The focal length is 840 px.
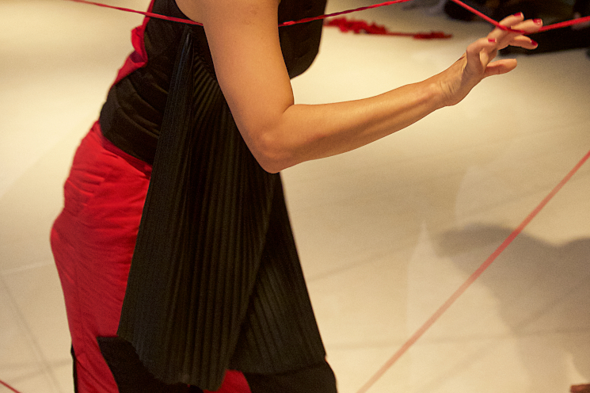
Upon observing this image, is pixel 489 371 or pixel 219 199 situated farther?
pixel 489 371

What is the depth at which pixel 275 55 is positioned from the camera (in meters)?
1.10

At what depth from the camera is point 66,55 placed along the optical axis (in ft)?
18.0

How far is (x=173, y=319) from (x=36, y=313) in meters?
1.34

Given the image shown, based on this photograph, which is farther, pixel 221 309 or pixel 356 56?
pixel 356 56

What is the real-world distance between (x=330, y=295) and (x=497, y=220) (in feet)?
2.62

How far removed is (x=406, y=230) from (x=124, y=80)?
1713mm

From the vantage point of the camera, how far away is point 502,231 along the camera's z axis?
9.74 ft

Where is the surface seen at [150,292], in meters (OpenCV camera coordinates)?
(-0.23, 0.15, 1.40)

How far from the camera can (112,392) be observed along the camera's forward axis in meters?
1.63

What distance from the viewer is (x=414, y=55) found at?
17.2 feet

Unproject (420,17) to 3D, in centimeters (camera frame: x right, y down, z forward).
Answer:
(96, -136, 629)

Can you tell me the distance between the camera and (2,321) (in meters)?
2.57

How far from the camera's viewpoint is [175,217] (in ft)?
4.40

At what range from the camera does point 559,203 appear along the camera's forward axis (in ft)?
10.4

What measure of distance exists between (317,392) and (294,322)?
0.12m

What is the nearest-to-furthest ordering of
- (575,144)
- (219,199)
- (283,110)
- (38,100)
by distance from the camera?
(283,110) < (219,199) < (575,144) < (38,100)

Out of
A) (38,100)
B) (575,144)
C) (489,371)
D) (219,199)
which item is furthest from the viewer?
(38,100)

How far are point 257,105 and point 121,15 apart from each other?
592 cm

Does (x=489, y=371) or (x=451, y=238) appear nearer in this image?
(x=489, y=371)

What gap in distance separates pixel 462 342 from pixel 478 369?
129mm

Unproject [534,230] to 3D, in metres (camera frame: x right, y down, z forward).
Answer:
(0.85, 0.12, 2.95)

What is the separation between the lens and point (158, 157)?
135 centimetres
